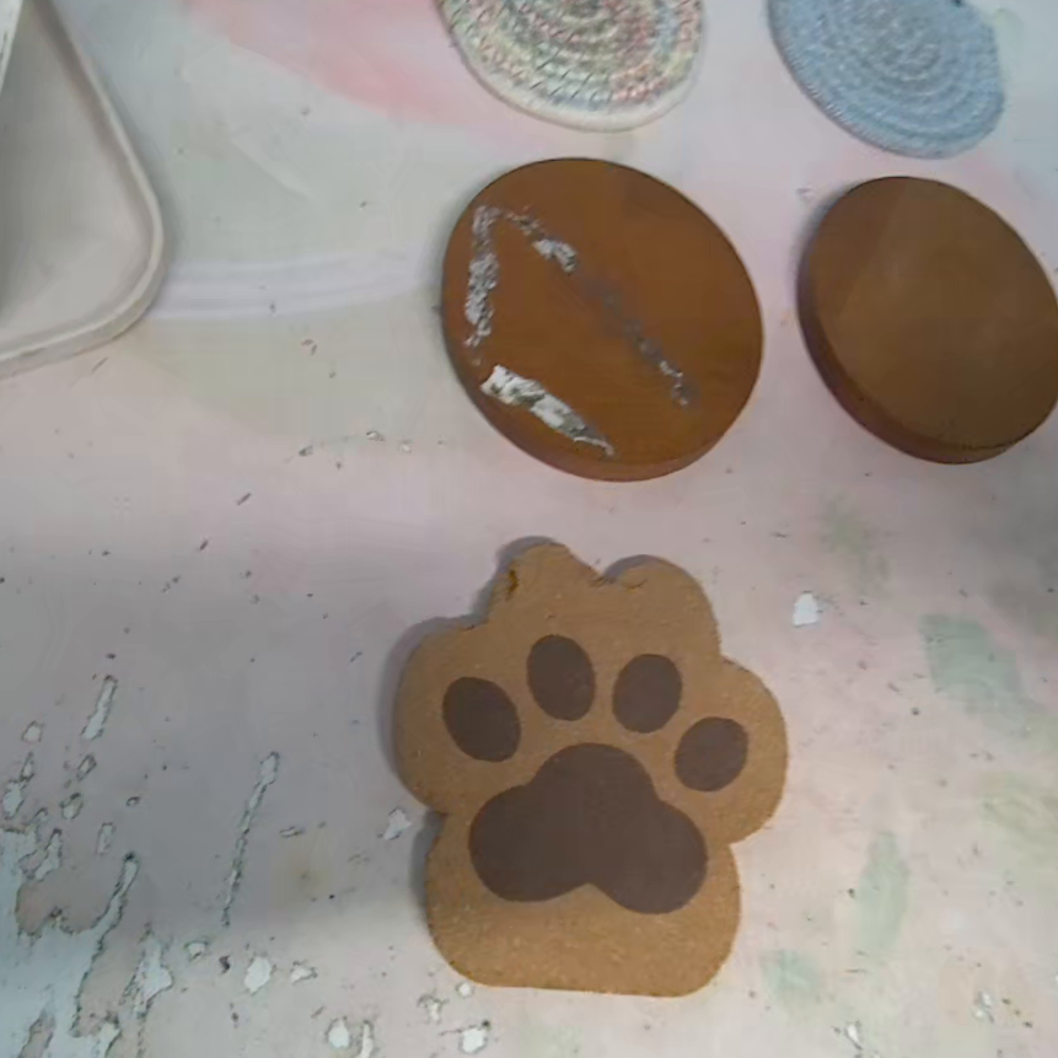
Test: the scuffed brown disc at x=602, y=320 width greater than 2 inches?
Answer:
Yes
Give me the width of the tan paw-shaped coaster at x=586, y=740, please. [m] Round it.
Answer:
In reality, the tan paw-shaped coaster at x=586, y=740 is 0.11 metres wide.
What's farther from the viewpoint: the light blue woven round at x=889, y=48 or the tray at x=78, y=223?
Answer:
Given the light blue woven round at x=889, y=48 and the tray at x=78, y=223, the farther one from the lens is the light blue woven round.
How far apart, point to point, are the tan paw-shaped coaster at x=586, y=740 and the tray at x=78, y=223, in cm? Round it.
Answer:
The tan paw-shaped coaster at x=586, y=740 and the tray at x=78, y=223 sit about 20 centimetres from each other.
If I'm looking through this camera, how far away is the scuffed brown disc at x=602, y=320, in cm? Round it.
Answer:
Looking through the camera, the scuffed brown disc at x=602, y=320 is about 27 centimetres away.
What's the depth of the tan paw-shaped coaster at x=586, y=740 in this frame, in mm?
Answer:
The tan paw-shaped coaster at x=586, y=740 sits 241 millimetres from the camera.
